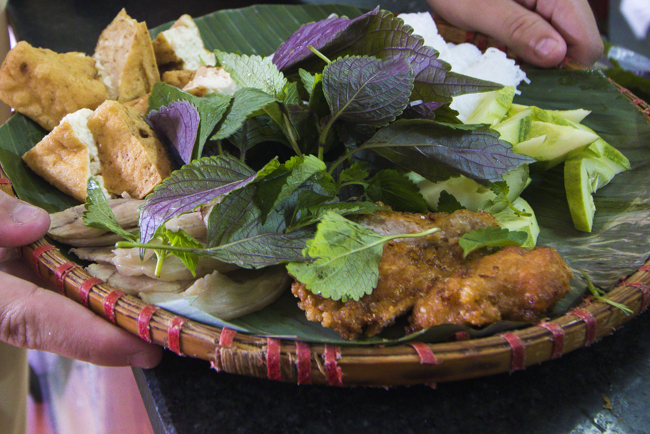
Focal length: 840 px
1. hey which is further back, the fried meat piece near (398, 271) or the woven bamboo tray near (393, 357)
fried meat piece
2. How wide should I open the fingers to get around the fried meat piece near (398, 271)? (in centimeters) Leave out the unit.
5.4
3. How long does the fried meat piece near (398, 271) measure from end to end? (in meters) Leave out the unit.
0.109
